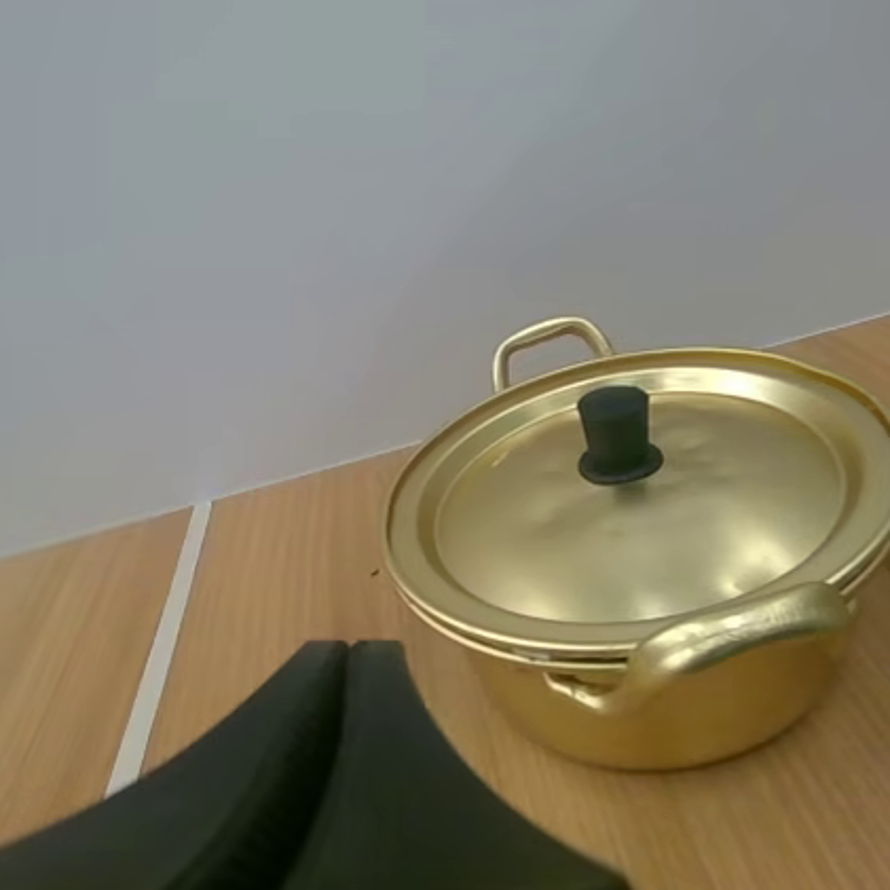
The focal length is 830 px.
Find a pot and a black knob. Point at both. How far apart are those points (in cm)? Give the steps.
Pot: at (647, 533), depth ≈ 23.8 cm
Black knob: at (616, 413), depth ≈ 25.3 cm
Gap in the image plane ≈ 3.6 cm
Depth gap = 25.3 - 23.8 = 1.5 cm
Total distance = sqrt(gap in the image plane^2 + depth gap^2) = sqrt(3.6^2 + 1.5^2) = 3.9 cm
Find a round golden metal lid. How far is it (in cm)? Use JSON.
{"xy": [779, 491], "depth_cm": 24.2}
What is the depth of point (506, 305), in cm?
44.8
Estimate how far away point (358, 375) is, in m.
0.460
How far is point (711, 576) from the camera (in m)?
0.221
